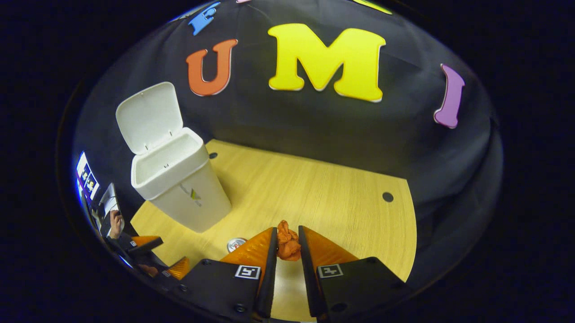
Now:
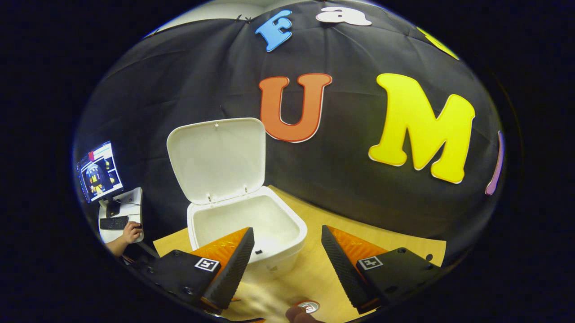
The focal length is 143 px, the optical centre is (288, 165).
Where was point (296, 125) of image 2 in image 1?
[214, 81]
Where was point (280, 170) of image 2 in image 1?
[213, 122]
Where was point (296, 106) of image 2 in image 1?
[213, 67]
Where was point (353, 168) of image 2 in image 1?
[262, 103]
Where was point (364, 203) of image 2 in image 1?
[285, 134]
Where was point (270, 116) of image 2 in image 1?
[195, 80]
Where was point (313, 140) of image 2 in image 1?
[230, 88]
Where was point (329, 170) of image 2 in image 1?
[245, 110]
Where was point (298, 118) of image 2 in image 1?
[215, 75]
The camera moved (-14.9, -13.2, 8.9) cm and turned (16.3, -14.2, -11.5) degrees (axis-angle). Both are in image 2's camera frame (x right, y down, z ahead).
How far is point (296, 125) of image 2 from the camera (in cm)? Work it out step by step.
In image 1: (214, 81)
Lens distortion: too large to triangulate
Depth ≈ 54.2 cm
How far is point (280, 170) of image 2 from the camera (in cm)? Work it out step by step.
In image 1: (213, 122)
Lens distortion: too large to triangulate
Depth ≈ 70.0 cm
